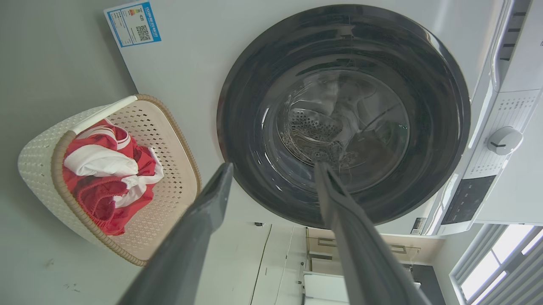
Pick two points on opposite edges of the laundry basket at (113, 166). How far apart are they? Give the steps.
Actual size ~ 25.8 cm
Opposite edges: (69, 226), (161, 103)
Size in pixels = sqrt((161 - 69)**2 + (226 - 103)**2) = 154 px
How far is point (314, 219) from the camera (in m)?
0.555
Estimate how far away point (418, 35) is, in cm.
30.1
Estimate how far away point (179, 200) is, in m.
0.515
